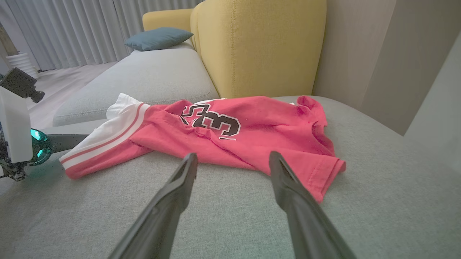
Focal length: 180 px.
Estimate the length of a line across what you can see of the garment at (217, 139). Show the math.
Physical size ≈ 35.1 cm
Edge pixels: (96, 128), (334, 151)
Apparent size = √((334 - 96)² + (151 - 128)²) = 239 px
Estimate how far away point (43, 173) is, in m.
0.240
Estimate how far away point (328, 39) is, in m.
0.527
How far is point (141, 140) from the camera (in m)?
0.247
